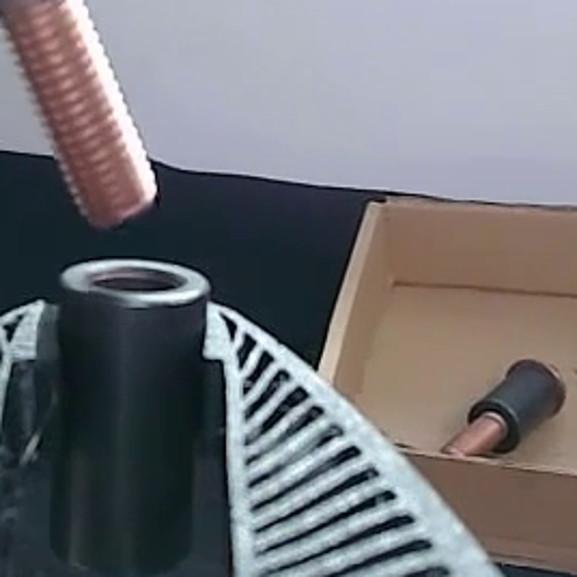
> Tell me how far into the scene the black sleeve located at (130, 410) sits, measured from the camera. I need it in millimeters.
124 mm
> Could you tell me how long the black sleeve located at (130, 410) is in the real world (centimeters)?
4.1 cm
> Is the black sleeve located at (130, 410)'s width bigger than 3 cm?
no
